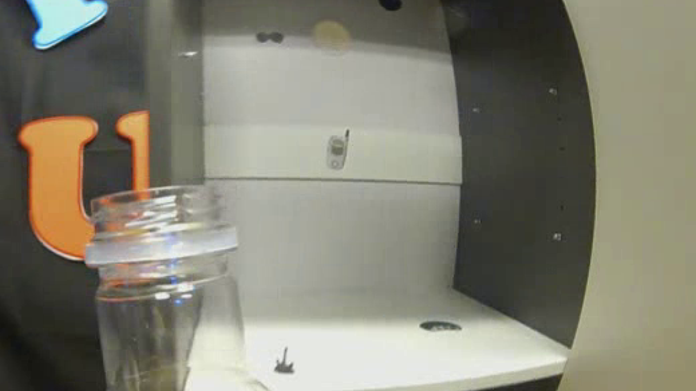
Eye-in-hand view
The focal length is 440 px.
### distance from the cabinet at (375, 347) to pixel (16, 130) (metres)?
About 0.73 m.

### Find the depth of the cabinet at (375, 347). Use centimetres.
About 35 cm.

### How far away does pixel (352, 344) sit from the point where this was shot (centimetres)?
About 36 cm.

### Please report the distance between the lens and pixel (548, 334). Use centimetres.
About 38 cm.

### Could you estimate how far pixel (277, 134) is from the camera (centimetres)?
About 52 cm.

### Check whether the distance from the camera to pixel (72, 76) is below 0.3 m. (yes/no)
No.

